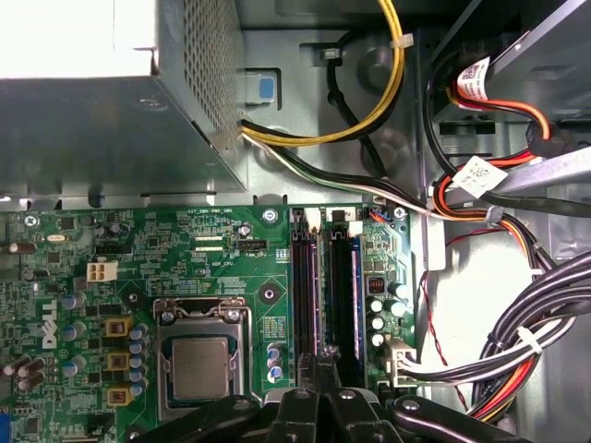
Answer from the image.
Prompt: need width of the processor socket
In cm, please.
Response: 3.0 centimeters

